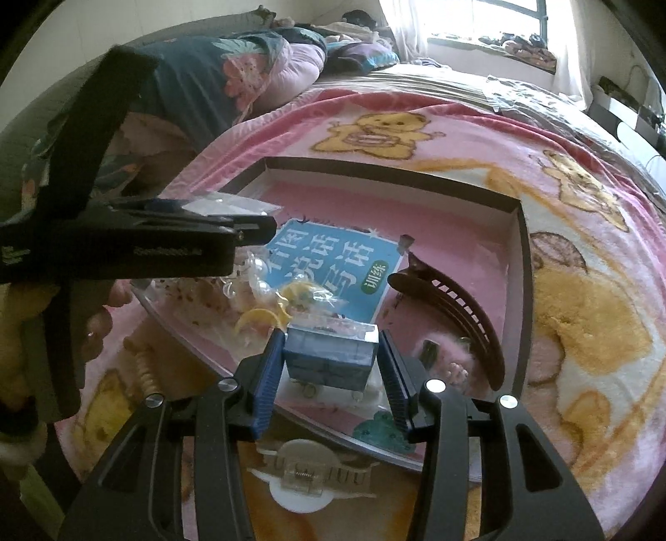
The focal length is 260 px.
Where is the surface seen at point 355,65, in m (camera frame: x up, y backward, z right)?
(0.896, -0.828, 0.109)

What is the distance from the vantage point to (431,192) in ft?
0.740

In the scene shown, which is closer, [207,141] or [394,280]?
[394,280]

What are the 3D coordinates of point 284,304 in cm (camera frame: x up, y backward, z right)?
(-2.1, -17.3, -3.1)

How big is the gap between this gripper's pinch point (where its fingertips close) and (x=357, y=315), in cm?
5.0

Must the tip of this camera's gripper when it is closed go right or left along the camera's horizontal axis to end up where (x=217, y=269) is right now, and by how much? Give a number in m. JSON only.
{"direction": "left", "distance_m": 0.046}

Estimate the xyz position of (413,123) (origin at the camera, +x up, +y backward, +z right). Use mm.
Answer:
(272, -390, 150)

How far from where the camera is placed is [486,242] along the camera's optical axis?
0.653 feet

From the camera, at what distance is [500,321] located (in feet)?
0.497

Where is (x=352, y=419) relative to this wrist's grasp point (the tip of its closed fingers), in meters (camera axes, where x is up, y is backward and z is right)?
(-0.049, -0.003, 0.012)

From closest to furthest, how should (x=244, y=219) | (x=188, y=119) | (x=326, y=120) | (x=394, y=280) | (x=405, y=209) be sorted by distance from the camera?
1. (x=244, y=219)
2. (x=394, y=280)
3. (x=405, y=209)
4. (x=188, y=119)
5. (x=326, y=120)

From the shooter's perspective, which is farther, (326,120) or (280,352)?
(326,120)

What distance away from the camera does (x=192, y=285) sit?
7.21 inches

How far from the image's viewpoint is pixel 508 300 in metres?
0.155

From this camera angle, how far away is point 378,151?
12.97 inches

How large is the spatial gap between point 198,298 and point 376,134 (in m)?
0.359

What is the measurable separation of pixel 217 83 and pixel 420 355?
52.6cm

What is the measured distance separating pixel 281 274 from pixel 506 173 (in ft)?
1.052

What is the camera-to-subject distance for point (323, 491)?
94 mm

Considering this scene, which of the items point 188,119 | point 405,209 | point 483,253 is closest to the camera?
point 483,253

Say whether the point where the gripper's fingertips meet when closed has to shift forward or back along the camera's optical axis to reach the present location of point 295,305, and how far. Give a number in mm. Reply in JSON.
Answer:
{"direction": "forward", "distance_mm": 44}

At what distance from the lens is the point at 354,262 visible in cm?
20.3

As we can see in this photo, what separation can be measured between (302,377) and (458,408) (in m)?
0.075

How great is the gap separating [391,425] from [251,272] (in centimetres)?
14.2

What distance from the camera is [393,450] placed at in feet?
0.382

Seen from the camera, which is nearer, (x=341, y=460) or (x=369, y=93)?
(x=341, y=460)

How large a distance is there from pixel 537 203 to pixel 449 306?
224 mm
